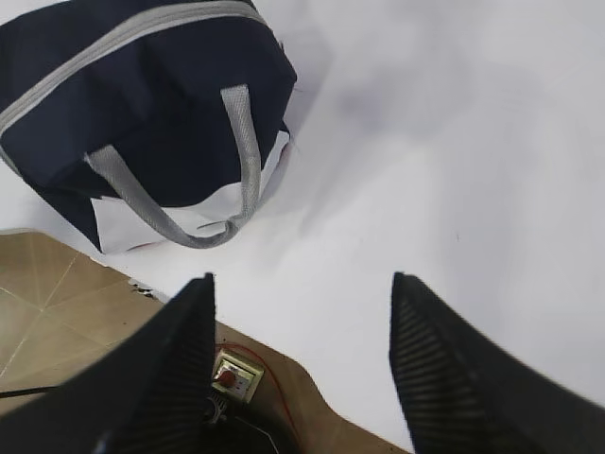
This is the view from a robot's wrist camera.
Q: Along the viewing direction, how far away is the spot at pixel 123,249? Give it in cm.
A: 48.1cm
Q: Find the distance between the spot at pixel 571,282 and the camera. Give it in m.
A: 0.443m
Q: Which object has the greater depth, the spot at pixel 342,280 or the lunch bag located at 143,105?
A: the spot at pixel 342,280
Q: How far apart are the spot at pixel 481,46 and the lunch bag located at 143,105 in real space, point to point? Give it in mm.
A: 394mm
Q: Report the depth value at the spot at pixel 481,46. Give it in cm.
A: 53.0cm
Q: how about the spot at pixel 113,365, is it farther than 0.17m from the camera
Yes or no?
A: no
